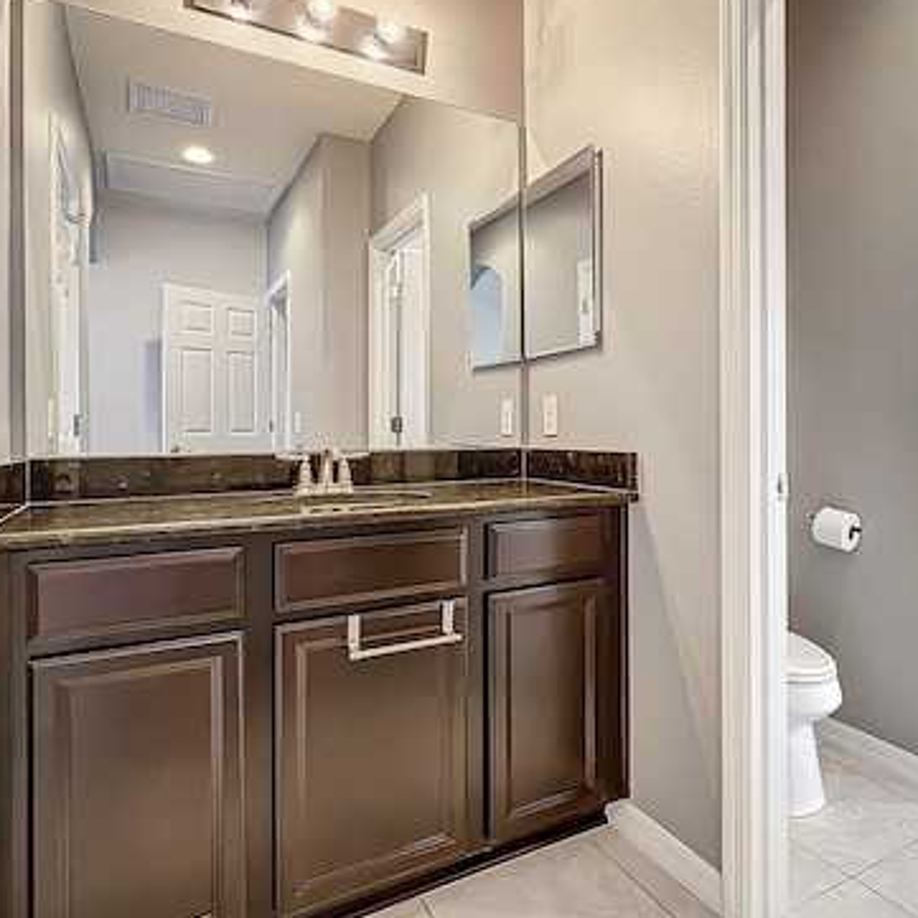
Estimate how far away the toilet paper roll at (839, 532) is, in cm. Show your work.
Endpoints: (810, 521), (862, 536)
True size ≈ 18.2 cm
Size in pixels = √((862 − 810)² + (536 − 521)²) = 54 px
Focal length ≈ 670 px
Depth = focal length × true size ÷ size in pixels = 670 × 18.2 ÷ 54 = 225.8 cm
